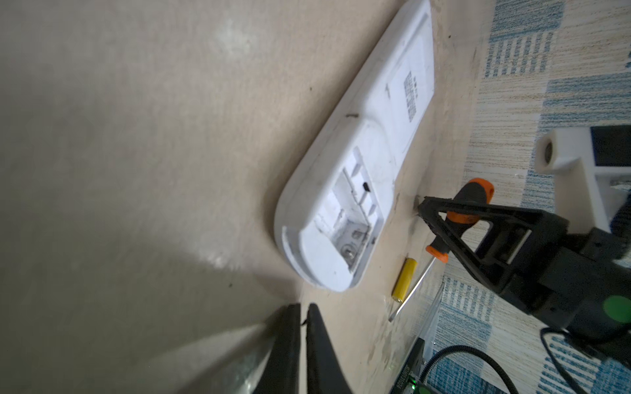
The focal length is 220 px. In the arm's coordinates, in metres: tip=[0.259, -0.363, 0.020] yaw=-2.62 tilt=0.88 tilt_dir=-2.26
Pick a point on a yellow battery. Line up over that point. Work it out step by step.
Yellow battery: at (399, 292)
Where the gripper would land: (292, 311)
Error right in the picture ≈ 0.140 m
Error up in the picture ≈ -0.060 m (measured in the arm's xy plane; from this camera angle, the point appears above the landing spot)
Picture right, in the arm's axes = (cos(yaw), sin(yaw)) = (cos(-2.62), sin(-2.62)) = (-0.867, -0.498)
Picture up, in the arm's axes = (-sin(yaw), cos(yaw)) = (0.498, -0.867)
Move = error right × picture right + error up × picture up = 0.140 × (-0.867, -0.498) + (-0.060) × (0.498, -0.867) = (-0.151, -0.018) m
Goal = tip + move = (0.259, -0.363) + (-0.151, -0.018) = (0.108, -0.381) m
Length of the move = √((-0.151)² + (-0.018)²) = 0.152 m
Lined up before the move (within 0.02 m)? 0.152 ≥ 0.02, so no
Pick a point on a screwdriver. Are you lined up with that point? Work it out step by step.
Screwdriver: at (476, 192)
Where the gripper would land: (292, 311)
Error right in the picture ≈ 0.192 m
Error up in the picture ≈ 0.028 m
Picture right, in the arm's axes = (cos(yaw), sin(yaw)) = (cos(-2.62), sin(-2.62)) = (-0.867, -0.498)
Picture up, in the arm's axes = (-sin(yaw), cos(yaw)) = (0.498, -0.867)
Move = error right × picture right + error up × picture up = 0.192 × (-0.867, -0.498) + 0.028 × (0.498, -0.867) = (-0.153, -0.120) m
Goal = tip + move = (0.259, -0.363) + (-0.153, -0.120) = (0.106, -0.483) m
Length of the move = √((-0.153)² + (-0.120)²) = 0.194 m
Lined up (within 0.02 m)? 0.194 ≥ 0.02, so no
